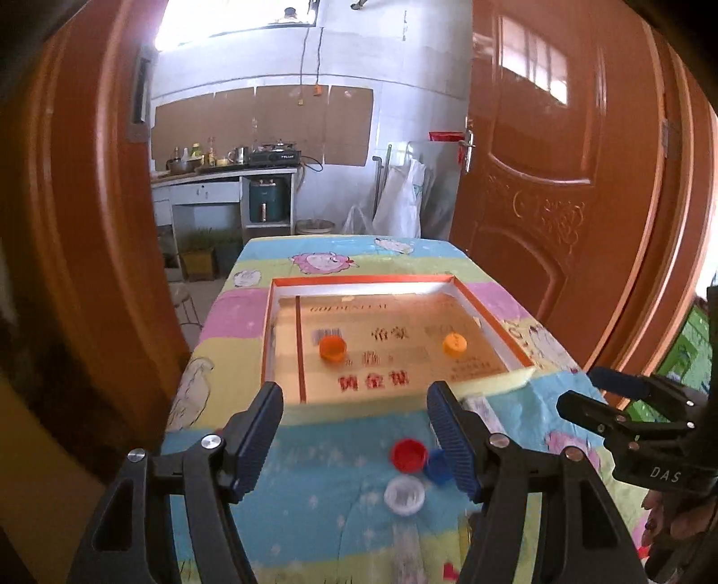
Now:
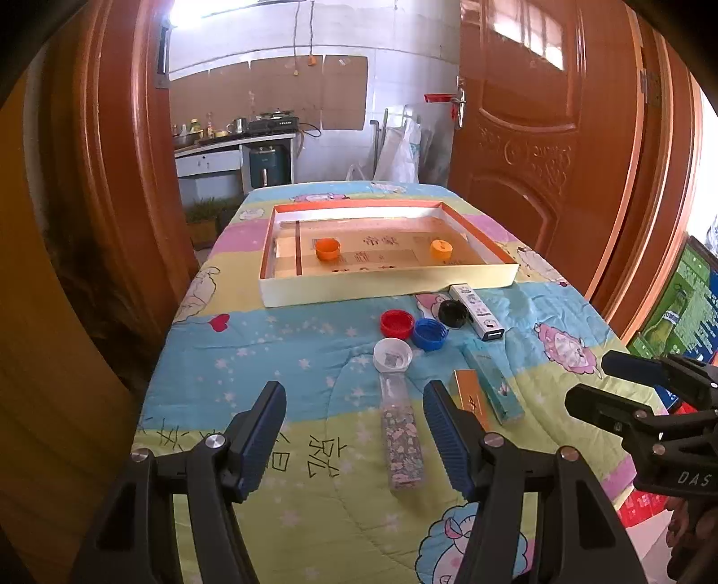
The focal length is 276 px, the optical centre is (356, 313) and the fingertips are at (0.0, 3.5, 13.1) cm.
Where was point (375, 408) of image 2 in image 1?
[387, 548]
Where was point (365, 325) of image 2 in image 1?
[375, 452]
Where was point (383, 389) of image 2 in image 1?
[394, 534]
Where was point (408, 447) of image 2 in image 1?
out of view
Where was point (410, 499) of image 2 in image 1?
out of view
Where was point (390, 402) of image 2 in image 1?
[401, 548]
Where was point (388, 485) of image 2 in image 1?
out of view
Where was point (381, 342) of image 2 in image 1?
[393, 483]
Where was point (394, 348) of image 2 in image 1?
[405, 486]
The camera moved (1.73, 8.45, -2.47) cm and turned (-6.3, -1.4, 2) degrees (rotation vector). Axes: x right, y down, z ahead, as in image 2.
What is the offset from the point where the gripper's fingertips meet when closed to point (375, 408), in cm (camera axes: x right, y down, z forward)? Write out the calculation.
Match in image 1: (387, 548)
Lens distortion: too large to triangulate
Estimated depth ≈ 18.6 cm
Right of the camera ≈ 1.4 cm
Down from the camera ≈ 6.6 cm
Offset = (right, down, depth) − fingertips = (1.4, 6.6, 18.6) − (0.0, 3.5, 13.1) = (1.4, 3.1, 5.5) cm
If I closed now, would that point be between the fingertips? no
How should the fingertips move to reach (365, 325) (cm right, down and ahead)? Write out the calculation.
Match in image 1: (375, 452)
Lens distortion: too large to triangulate
Estimated depth ≈ 25.0 cm
Right of the camera = (x − centre x) × depth ÷ focal length = (365 − 356) × 25.0 ÷ 276 = 0.8 cm
Down from the camera = (y − centre y) × depth ÷ focal length = (325 − 313) × 25.0 ÷ 276 = 1.1 cm
Offset = (right, down, depth) − fingertips = (0.8, 1.1, 25.0) − (0.0, 3.5, 13.1) = (0.8, -2.4, 11.9) cm
If I closed now, would that point be between the fingertips? no
